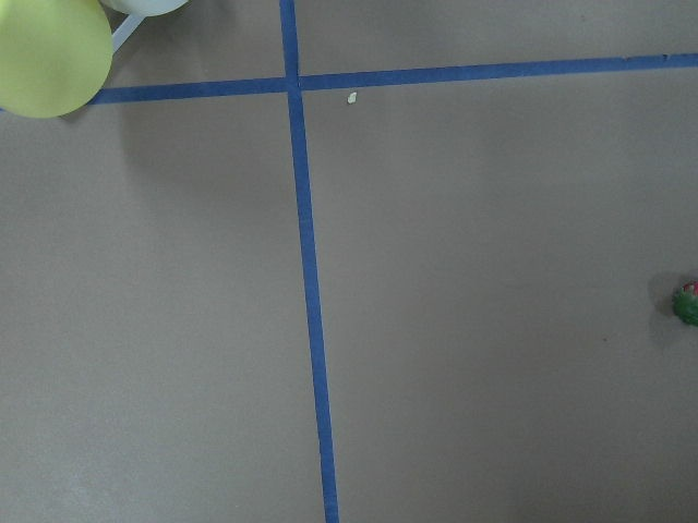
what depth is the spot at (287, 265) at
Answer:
around 0.35 metres
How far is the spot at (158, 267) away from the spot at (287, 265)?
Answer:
around 0.09 metres
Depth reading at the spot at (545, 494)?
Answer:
around 0.38 metres
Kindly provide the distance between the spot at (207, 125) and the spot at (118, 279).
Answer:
around 0.12 metres
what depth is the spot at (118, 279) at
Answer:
around 0.35 metres
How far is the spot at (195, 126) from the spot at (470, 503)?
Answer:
around 0.34 metres
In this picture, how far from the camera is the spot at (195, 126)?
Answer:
around 0.34 metres
